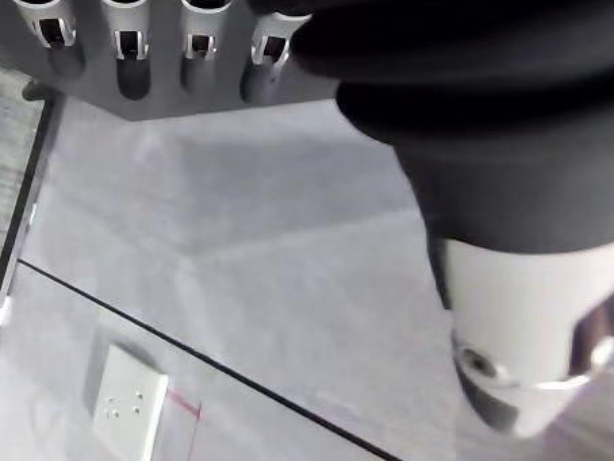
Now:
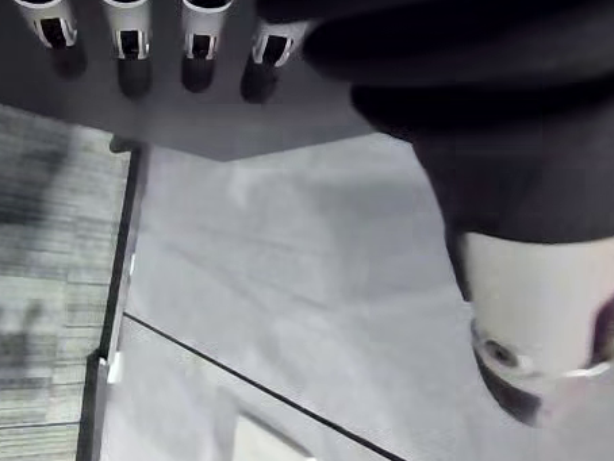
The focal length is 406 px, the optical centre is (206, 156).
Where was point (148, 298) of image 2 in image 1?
[44, 246]
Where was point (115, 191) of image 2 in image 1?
[23, 139]
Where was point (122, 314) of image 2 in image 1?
[16, 260]
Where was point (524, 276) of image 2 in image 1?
moved
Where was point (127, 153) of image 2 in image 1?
[41, 102]
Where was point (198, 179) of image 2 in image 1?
[106, 135]
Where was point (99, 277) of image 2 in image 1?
out of view
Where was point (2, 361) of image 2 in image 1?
out of view
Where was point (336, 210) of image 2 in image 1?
[217, 171]
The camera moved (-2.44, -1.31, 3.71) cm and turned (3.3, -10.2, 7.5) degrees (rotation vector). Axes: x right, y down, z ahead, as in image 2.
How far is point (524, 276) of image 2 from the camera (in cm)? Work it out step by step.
Match in image 1: it moved, so can't triangulate
Depth ≈ 7.8 cm
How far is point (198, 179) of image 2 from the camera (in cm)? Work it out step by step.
Match in image 1: (106, 135)
Lens distortion: small
With the camera's turn undone = (106, 135) rotated by (-3.3, 10.2, -7.5) degrees = (180, 167)
Parallax in x = 180 - 198 = -18 px
Pixels from centre = 180 - 206 = -26 px
Depth = (focal length * move right - pixels from centre * move ahead) / parallax = (406 * (-2.44) - (-26) * 3.71) / (-18) = (-990.64 - (-96.46)) / (-18) = -894.18 / (-18) = 49.7 cm
